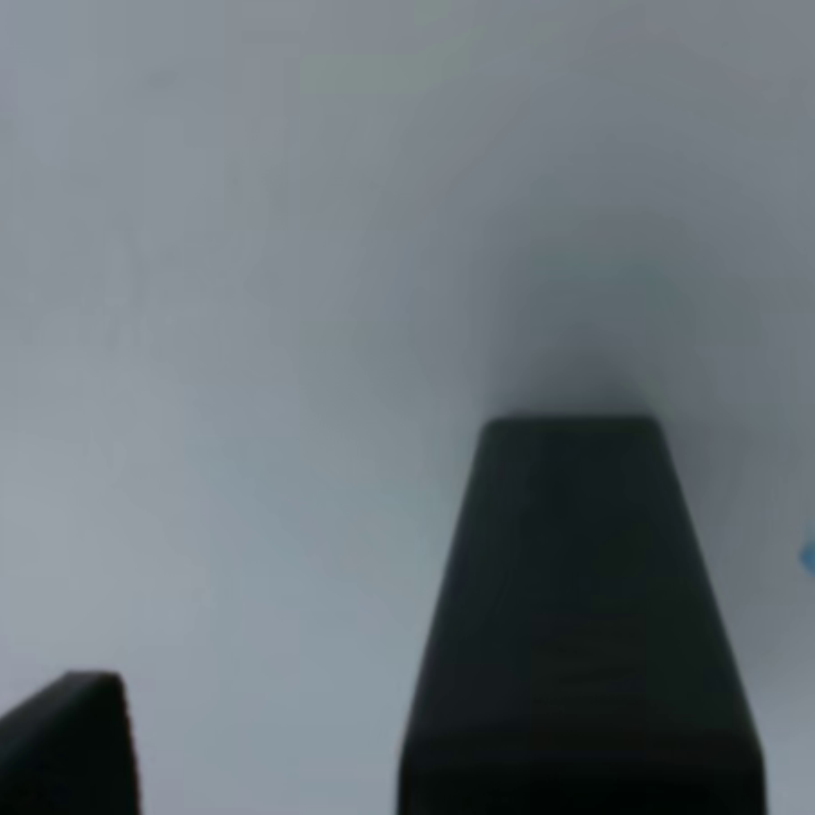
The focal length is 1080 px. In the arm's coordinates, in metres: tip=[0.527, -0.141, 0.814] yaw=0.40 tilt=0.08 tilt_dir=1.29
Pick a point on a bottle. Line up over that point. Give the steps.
Bottle: pixel (576, 615)
Spot straight below the gripper: (571, 719)
Gap right in the picture ≈ 0.001 m
Gap up in the picture ≈ 0.009 m
Picture right, in the arm's axes = (cos(yaw), sin(yaw)) = (cos(0.40), sin(0.40)) = (0.921, 0.389)
Picture up, in the arm's axes = (-sin(yaw), cos(yaw)) = (-0.389, 0.921)
Move = gap right · picture right + gap up · picture up = 0.001 · (0.921, 0.389) + 0.009 · (-0.389, 0.921) = (-0.003, 0.009) m
Target = tip + move = (0.527, -0.141) + (-0.003, 0.009) = (0.524, -0.132) m
Distance to move = √((-0.003)² + 0.009²) = 0.009 m
Lined up before moving (within 0.02 m)? 0.009 < 0.02, so yes
